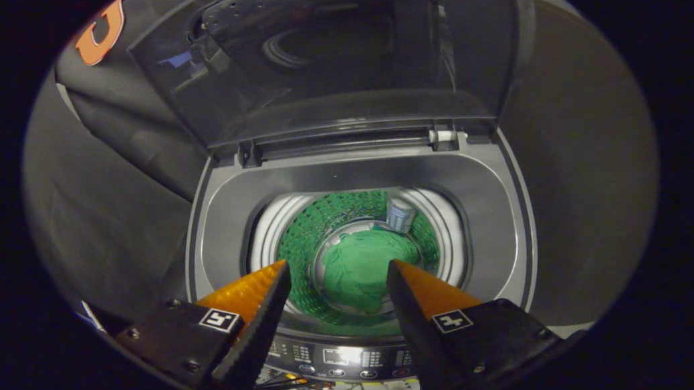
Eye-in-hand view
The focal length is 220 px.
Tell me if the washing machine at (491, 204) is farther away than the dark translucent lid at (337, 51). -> yep
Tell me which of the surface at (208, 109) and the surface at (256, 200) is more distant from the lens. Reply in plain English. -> Depth comparison of the surface at (208, 109) and the surface at (256, 200): the farther is the surface at (256, 200).
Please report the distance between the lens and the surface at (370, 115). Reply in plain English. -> The surface at (370, 115) sits 198 mm from the camera.
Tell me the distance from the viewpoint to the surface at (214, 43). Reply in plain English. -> From the lens, the surface at (214, 43) is about 110 mm away.
